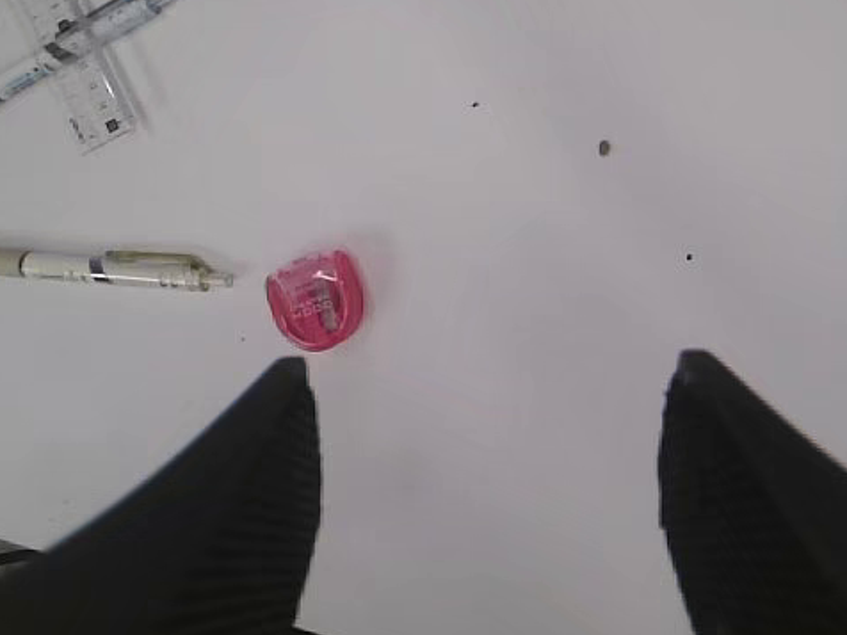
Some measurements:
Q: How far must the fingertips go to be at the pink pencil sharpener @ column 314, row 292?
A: My estimate: 261 mm.
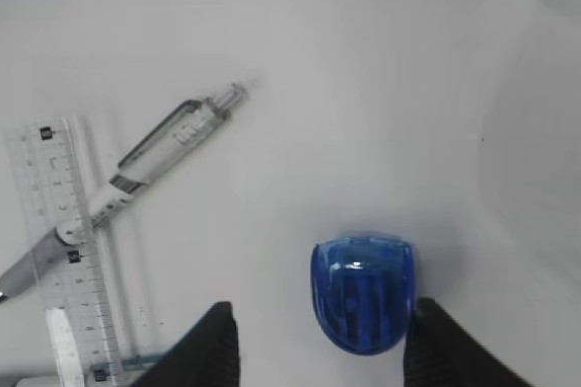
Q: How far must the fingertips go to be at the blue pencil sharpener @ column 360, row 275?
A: My estimate: 55 mm.
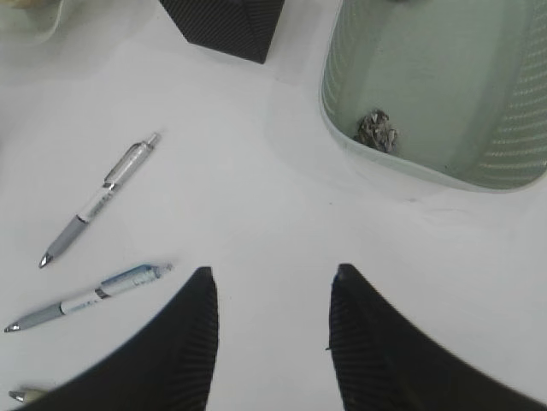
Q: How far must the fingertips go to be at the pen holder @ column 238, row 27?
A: My estimate: 228 mm.
